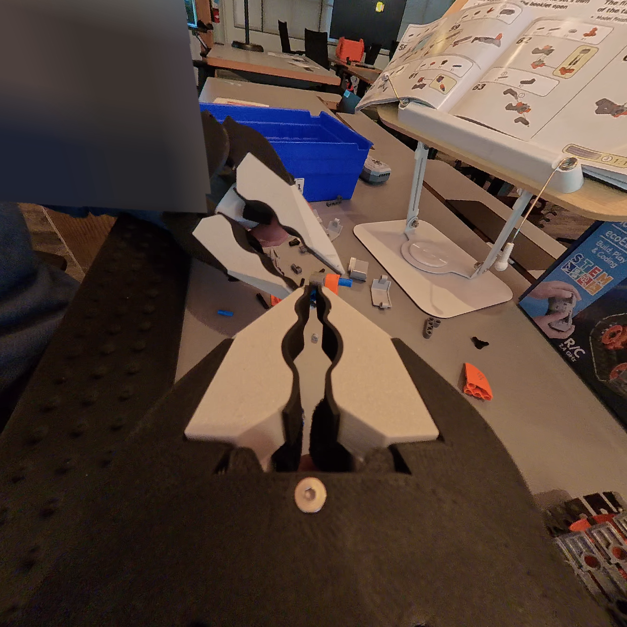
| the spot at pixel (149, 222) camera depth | 34.8 centimeters |
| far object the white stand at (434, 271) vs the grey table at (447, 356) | the white stand |
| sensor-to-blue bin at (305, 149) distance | 41.2 centimeters |
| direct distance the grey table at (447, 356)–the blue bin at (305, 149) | 36.5 centimeters |
